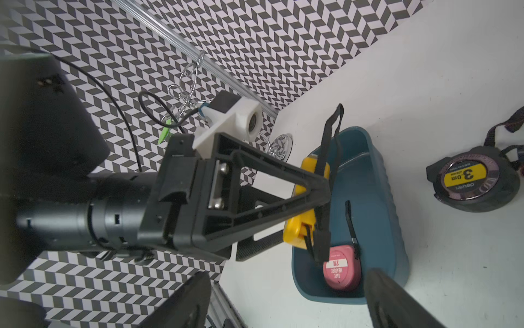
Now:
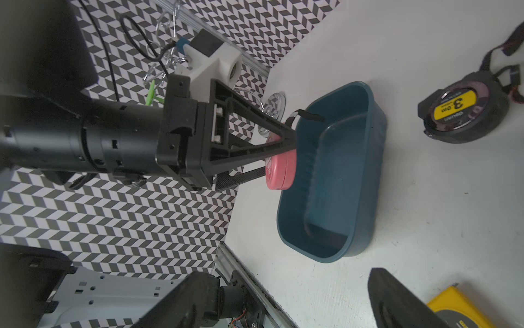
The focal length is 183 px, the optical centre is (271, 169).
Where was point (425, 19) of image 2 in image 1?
[427, 87]
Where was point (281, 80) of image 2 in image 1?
[289, 122]
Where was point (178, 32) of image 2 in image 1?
[198, 76]
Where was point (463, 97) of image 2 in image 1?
[473, 168]
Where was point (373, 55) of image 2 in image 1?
[379, 112]
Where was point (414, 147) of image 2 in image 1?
[424, 209]
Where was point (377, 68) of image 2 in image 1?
[383, 124]
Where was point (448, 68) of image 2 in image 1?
[453, 135]
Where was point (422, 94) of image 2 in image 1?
[429, 156]
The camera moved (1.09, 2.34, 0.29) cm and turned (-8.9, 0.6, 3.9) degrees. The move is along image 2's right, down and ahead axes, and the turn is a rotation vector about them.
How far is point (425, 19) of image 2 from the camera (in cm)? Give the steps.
In image 1: (427, 87)
Lens distortion: small, but non-square pixels can throw off triangulation
Depth by eye ~ 27.2 cm
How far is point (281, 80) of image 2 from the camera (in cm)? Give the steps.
In image 1: (289, 122)
Lens distortion: small, but non-square pixels can throw off triangulation
Depth by eye ~ 64.0 cm
